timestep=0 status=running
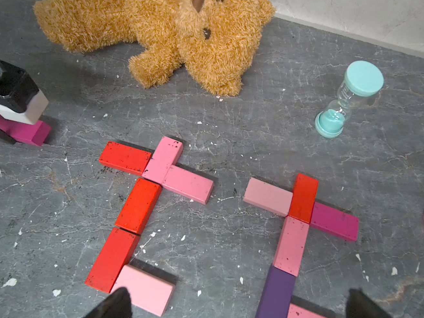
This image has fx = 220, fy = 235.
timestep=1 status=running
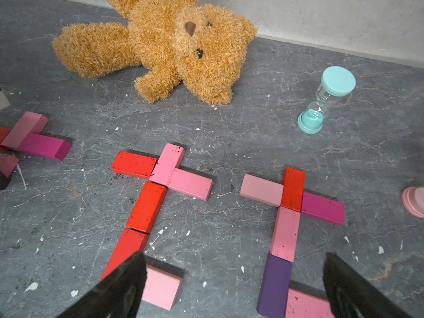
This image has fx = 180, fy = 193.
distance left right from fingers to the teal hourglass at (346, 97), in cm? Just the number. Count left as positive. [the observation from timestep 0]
-12.8

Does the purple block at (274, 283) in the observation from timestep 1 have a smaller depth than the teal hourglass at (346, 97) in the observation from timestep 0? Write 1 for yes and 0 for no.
1

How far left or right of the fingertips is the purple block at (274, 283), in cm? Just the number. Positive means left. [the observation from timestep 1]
-4.5

